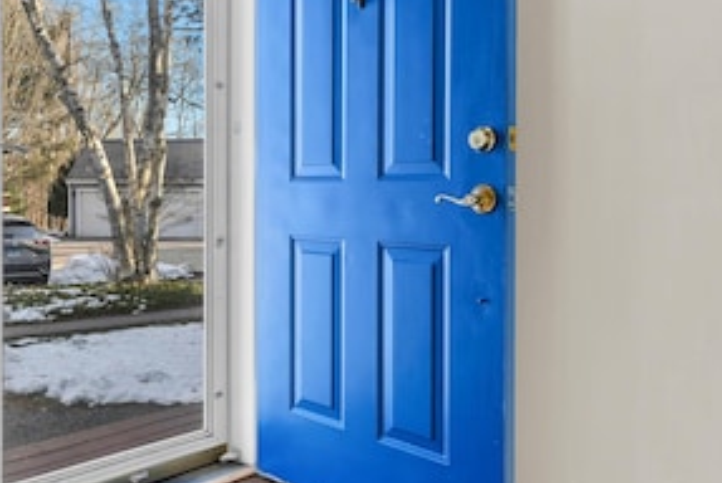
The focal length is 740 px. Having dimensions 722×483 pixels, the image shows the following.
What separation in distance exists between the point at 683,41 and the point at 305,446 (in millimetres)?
1549

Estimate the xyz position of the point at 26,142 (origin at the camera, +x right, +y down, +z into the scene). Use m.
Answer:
(-1.11, -0.33, 2.34)

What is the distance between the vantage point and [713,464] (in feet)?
6.08

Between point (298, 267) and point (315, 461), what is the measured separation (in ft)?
1.96

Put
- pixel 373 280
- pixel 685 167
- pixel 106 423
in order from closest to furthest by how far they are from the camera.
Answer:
pixel 685 167 → pixel 373 280 → pixel 106 423

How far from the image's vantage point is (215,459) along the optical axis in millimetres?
2637

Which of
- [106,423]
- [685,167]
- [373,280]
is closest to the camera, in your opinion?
[685,167]

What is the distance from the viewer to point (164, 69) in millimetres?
2597

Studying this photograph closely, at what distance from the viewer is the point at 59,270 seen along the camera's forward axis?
8.73ft

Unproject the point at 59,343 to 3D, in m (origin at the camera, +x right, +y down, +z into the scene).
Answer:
(-1.25, 0.42, 2.97)

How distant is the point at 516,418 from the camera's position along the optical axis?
7.07 ft

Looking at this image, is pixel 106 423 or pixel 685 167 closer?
pixel 685 167

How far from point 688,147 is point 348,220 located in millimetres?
902

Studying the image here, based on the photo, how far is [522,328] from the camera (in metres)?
2.13

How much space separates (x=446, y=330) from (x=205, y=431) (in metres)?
1.09

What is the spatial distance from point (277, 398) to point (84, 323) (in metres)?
0.98

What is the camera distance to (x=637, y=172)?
191 centimetres

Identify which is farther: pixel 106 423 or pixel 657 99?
pixel 106 423

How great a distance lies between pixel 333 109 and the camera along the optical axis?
225cm

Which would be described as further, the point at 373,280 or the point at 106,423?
the point at 106,423

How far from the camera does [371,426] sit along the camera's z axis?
2193mm

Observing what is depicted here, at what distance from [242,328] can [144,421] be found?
0.59 metres

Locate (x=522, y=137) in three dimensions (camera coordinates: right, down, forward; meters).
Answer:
(0.43, -0.29, 2.10)
